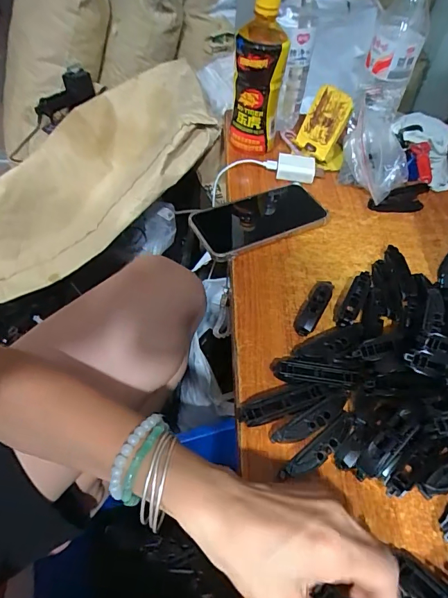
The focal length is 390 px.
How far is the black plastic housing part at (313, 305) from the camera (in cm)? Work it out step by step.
Opposite edges: (327, 281), (298, 335)
True span: about 6.6 cm
Apparent span = sqrt((327 - 298)^2 + (335 - 281)^2) = 61 px
Depth = focal length * true span / apparent span = 390 * 6.6 / 61 = 42.2 cm
